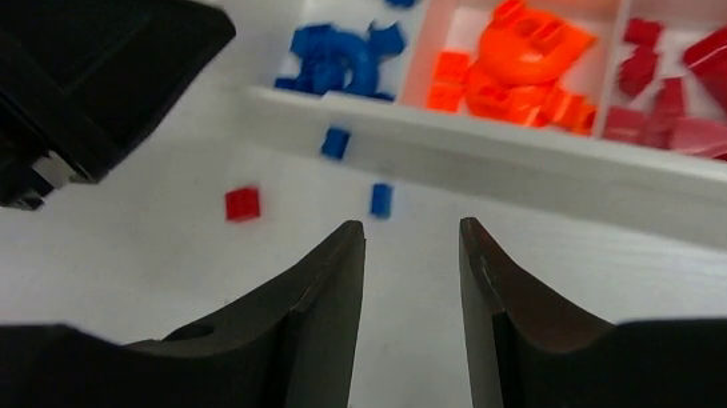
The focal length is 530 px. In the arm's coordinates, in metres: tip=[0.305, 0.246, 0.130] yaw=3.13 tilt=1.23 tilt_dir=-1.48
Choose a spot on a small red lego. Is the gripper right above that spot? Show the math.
Small red lego: pixel (638, 68)
Spot straight below the gripper: (485, 276)
Gap right in the image: about 0.076 m
Gap up in the image: about 0.082 m
Image right, in the arm's axes = (cos(yaw), sin(yaw)) = (cos(3.13), sin(3.13)) = (-1.000, 0.012)
Image up, in the arm's axes = (-sin(yaw), cos(yaw)) = (-0.012, -1.000)
Move = gap right * image right + gap up * image up = 0.076 * (-1.000, 0.012) + 0.082 * (-0.012, -1.000) = (-0.077, -0.081) m
Target = tip + move = (0.305, 0.246) + (-0.077, -0.081) = (0.228, 0.165) m
Length of the move = sqrt((-0.077)^2 + (-0.081)^2) = 0.112 m
Lined up (within 0.02 m)? 0.112 >= 0.02, so no
